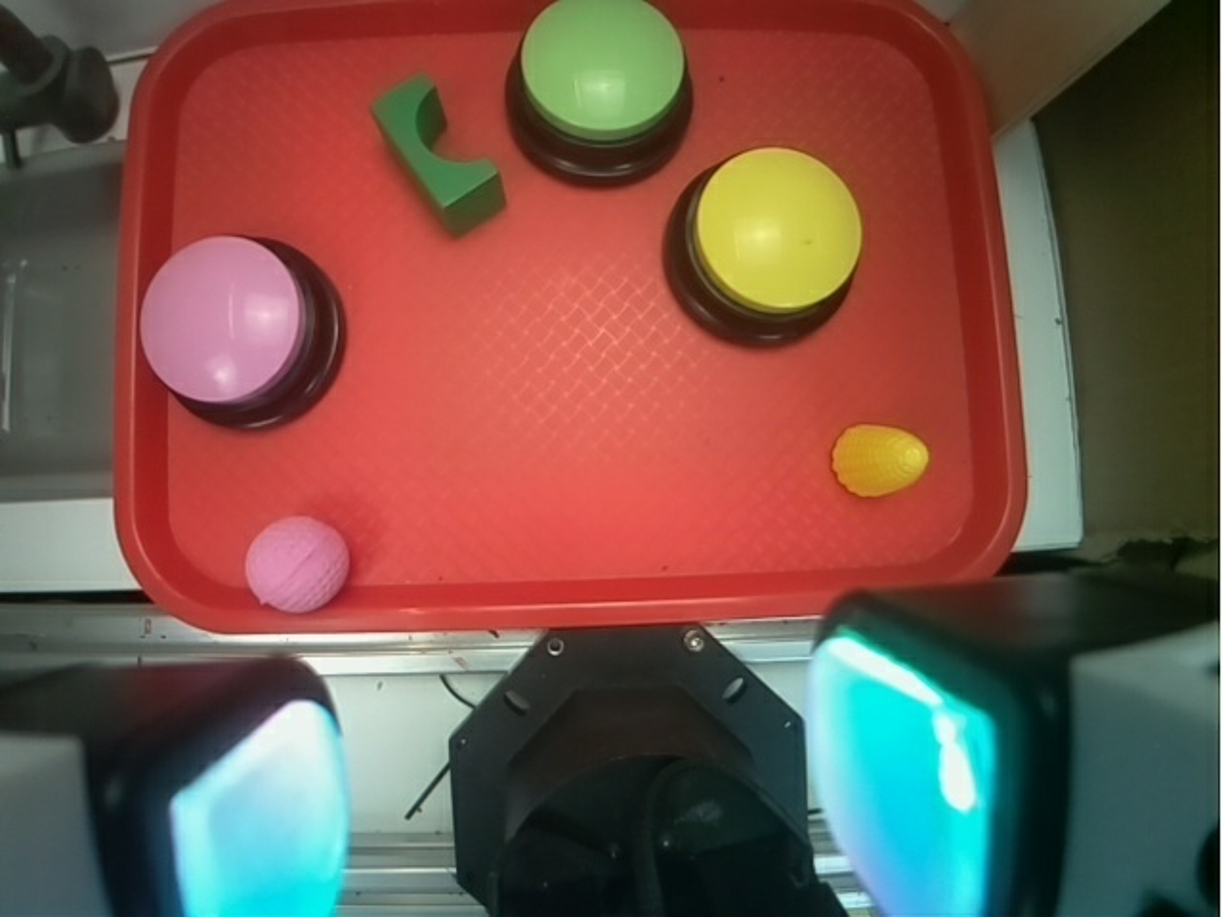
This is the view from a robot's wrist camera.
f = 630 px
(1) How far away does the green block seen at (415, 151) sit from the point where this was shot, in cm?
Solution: approximately 28.9 cm
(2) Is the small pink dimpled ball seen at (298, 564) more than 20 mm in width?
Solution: yes
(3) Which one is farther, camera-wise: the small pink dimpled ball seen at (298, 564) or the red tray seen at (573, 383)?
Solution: the red tray
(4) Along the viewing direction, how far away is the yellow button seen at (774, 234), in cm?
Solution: approximately 28.2 cm
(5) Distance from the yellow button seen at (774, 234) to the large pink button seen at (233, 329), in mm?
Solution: approximately 242 mm
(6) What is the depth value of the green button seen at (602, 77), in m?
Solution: approximately 0.290 m
